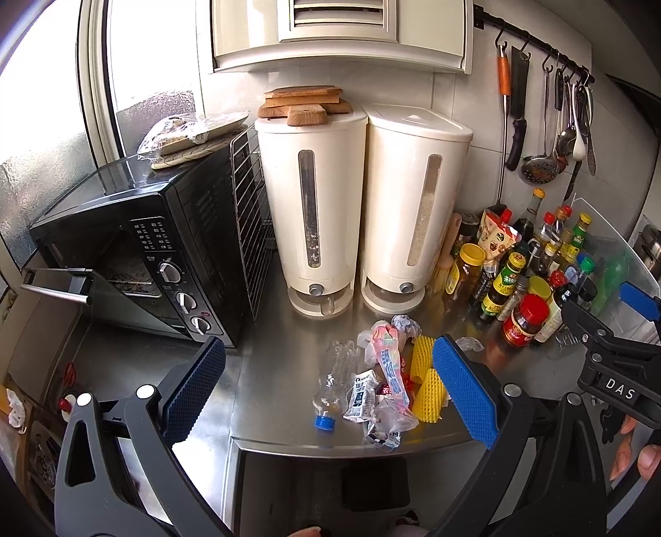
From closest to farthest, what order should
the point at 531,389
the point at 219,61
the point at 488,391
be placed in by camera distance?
1. the point at 488,391
2. the point at 219,61
3. the point at 531,389

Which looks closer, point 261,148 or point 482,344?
point 261,148

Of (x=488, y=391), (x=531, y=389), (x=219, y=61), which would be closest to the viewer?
(x=488, y=391)

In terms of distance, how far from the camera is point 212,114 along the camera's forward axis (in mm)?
518

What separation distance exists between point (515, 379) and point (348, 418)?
0.361 m

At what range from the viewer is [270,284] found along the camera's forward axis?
61.3 cm

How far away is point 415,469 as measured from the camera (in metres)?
0.810

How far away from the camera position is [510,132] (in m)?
0.399

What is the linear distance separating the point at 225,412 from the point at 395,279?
0.404 metres

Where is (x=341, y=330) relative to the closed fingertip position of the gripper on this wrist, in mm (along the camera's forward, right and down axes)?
(383, 24, 100)

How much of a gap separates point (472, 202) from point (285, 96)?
0.477 m

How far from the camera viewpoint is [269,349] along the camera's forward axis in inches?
18.84

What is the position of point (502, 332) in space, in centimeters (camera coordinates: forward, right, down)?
(47.8, 40.0, 15.6)

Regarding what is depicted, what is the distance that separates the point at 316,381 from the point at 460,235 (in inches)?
16.94

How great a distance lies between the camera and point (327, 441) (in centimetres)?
34.4

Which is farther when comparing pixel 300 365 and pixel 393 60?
pixel 300 365

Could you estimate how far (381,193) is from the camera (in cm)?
37.9

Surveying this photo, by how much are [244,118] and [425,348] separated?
0.515m

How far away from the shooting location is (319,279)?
461 millimetres

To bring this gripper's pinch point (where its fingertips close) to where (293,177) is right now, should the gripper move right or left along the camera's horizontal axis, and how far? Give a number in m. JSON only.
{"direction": "left", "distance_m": 0.048}

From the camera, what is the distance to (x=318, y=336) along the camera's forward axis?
50.3 cm

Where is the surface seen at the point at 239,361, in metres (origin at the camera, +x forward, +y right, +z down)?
(0.456, -0.178, 0.189)

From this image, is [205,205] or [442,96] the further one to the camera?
[442,96]

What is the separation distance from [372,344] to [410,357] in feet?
0.263

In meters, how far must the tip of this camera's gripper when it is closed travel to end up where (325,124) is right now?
0.249

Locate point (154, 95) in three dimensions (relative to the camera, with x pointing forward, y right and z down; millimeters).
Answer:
(468, -500, -484)

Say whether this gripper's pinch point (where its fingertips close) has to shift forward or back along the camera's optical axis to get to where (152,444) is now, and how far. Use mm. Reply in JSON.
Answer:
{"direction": "back", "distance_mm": 88}
